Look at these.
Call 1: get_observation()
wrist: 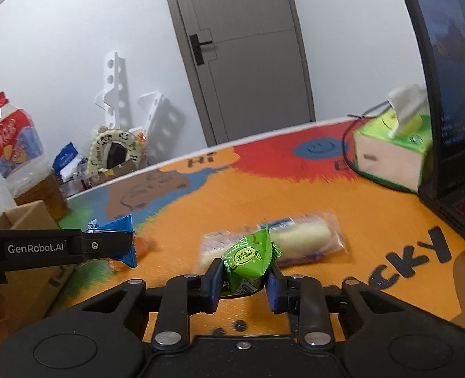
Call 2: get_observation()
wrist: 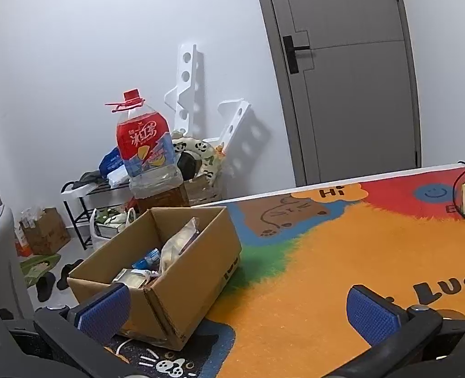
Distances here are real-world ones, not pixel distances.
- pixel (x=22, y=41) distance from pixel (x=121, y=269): 244.6cm
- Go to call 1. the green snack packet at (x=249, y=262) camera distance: 12.6cm
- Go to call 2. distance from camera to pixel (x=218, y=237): 45.8cm
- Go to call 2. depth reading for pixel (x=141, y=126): 62.4cm
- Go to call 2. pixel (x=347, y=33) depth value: 182.2cm
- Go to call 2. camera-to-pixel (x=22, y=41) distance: 204.2cm
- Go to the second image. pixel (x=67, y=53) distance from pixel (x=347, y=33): 186.4cm
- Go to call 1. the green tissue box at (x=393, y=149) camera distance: 24.7cm
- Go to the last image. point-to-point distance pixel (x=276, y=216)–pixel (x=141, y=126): 31.2cm
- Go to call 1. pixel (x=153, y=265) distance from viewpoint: 25.9cm
